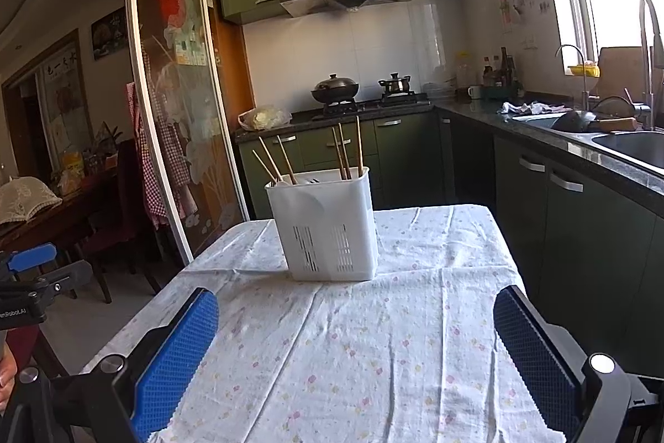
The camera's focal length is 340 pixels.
Please work out how wide the basket located at 325,222 is. Round it.
14 cm
What depth does the camera see the white flowered cloth located at 377,401 at? Round it.
28 cm
Tell me the distance between the camera and the basket located at 325,222. Round it.
47 cm
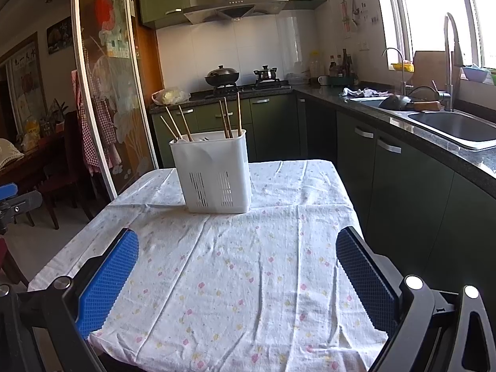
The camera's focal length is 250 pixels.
What depth does the camera see the basket located at 213,168 at? Round it.
46 cm
Tell me the distance between the camera and the white flowered cloth located at 246,304. Round it.
28 cm
